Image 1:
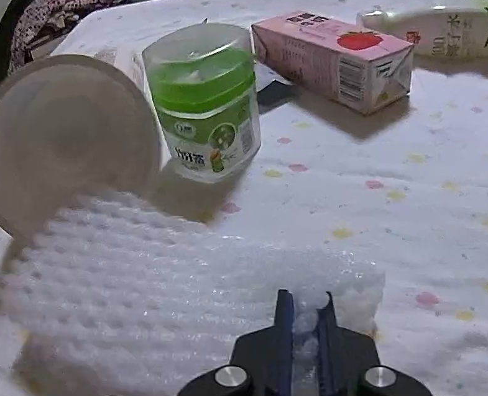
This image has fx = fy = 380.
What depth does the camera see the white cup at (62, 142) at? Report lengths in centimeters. 17.4
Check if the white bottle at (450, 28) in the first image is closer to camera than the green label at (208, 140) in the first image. no
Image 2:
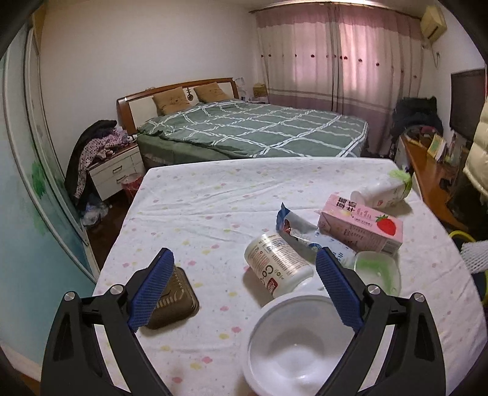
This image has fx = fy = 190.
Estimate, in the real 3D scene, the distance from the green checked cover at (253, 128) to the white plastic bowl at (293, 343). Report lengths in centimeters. 144.3
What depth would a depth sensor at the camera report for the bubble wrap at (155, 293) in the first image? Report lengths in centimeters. 13.1
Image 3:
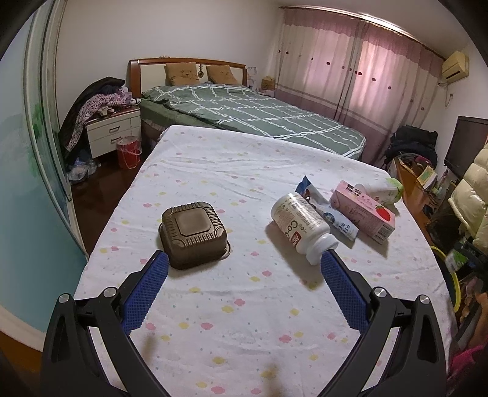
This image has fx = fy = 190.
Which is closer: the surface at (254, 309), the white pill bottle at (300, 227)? surface at (254, 309)
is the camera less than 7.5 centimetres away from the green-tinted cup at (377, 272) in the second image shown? no
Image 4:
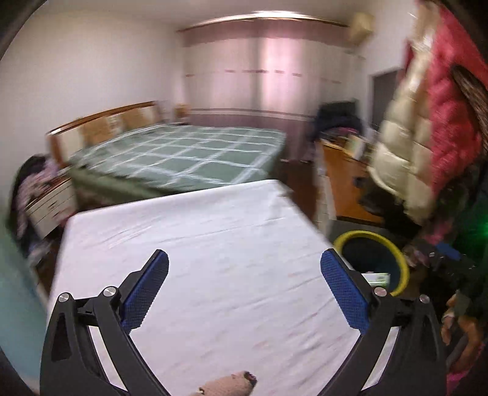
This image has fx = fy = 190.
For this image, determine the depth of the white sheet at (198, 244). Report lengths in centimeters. 36.4
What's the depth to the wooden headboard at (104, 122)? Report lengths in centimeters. 174.5
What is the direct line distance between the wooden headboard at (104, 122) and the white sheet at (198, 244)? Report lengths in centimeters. 241.3
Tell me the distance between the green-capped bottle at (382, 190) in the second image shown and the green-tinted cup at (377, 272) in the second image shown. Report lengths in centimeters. 19.7
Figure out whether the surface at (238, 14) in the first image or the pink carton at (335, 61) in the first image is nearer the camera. pink carton at (335, 61) in the first image
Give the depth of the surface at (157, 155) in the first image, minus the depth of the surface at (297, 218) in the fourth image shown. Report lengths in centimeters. -25.1
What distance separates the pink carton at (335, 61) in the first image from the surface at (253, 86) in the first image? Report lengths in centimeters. 6.7
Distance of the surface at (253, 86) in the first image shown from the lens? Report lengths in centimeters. 19.3
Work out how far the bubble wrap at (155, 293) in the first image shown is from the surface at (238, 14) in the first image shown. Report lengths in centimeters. 37.7
